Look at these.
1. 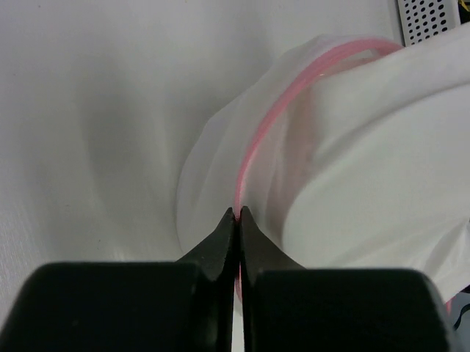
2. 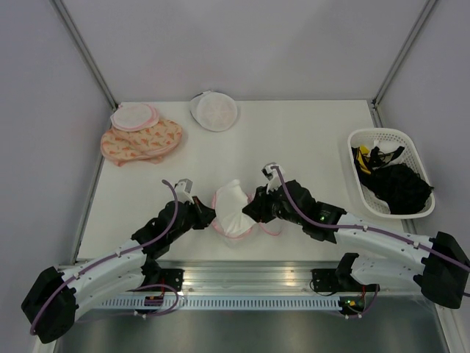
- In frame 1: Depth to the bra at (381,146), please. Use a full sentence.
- Relative to the camera, the bra at (381,146) sits at a depth of 13.5 centimetres.
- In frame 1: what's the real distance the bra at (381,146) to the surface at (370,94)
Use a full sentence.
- A string stretched from the bra at (381,146) to the surface at (370,94) would measure 2.5 centimetres.
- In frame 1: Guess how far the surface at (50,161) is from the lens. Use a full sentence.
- The picture puts the surface at (50,161) at a depth of 16.7 centimetres.
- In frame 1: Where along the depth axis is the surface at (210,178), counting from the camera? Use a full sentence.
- The surface at (210,178) appears at a camera distance of 18.0 centimetres.
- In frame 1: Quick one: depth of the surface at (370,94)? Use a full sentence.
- The surface at (370,94) is at a depth of 13.2 centimetres.
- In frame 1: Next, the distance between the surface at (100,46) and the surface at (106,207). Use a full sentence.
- The surface at (106,207) lies at a distance from the surface at (100,46) of about 10.7 centimetres.
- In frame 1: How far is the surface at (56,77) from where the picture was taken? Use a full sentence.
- The range from the camera to the surface at (56,77) is 17.2 centimetres.
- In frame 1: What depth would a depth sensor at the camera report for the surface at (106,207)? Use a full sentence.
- Seen from the camera, the surface at (106,207) lies at a depth of 18.4 centimetres.
